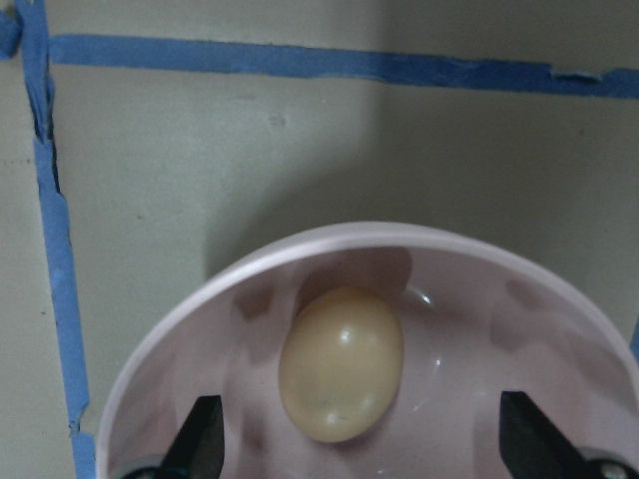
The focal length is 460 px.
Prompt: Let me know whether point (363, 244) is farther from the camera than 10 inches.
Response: no

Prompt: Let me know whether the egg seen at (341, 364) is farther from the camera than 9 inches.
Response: no

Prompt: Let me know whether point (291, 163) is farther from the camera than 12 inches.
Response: no

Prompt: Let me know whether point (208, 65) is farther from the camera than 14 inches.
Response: no

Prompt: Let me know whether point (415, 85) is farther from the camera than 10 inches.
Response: no

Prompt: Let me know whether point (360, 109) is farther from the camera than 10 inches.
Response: no

